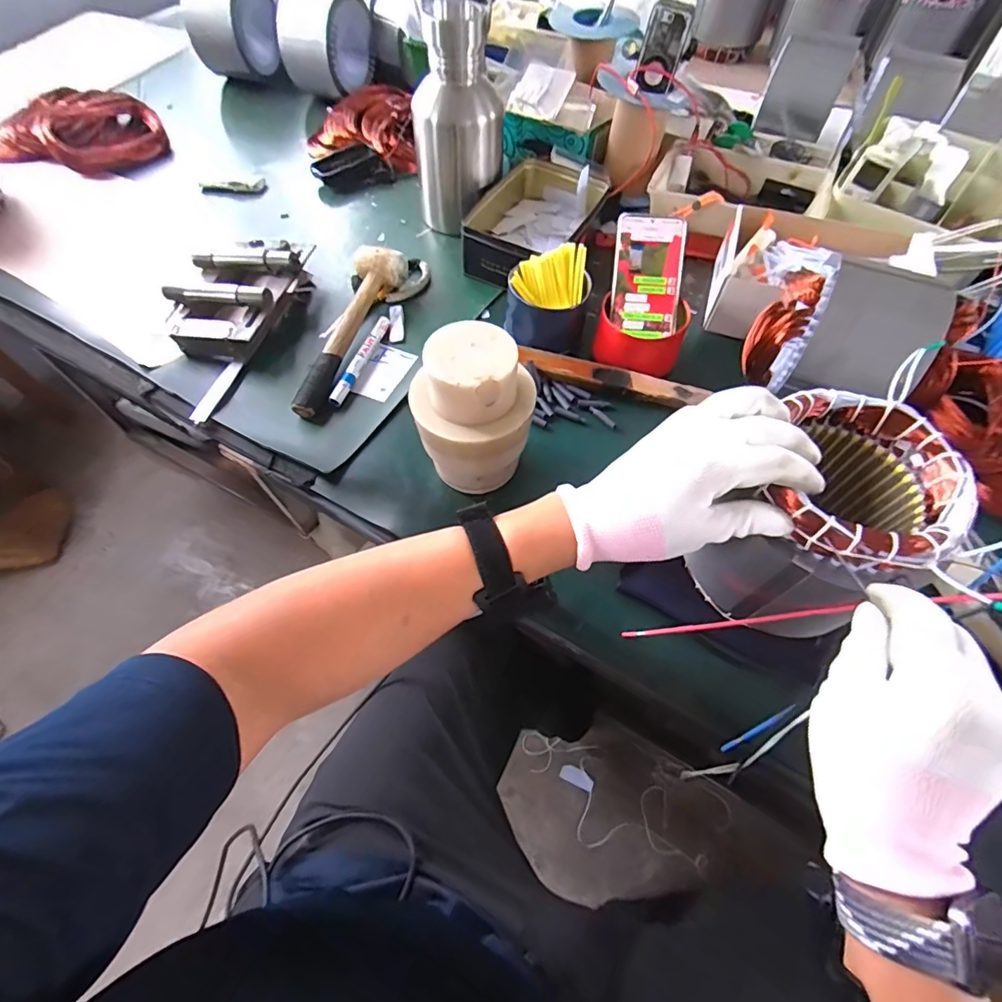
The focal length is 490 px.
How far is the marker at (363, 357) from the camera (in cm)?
59.6
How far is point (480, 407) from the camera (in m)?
0.414
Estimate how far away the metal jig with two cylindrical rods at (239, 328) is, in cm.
61.5
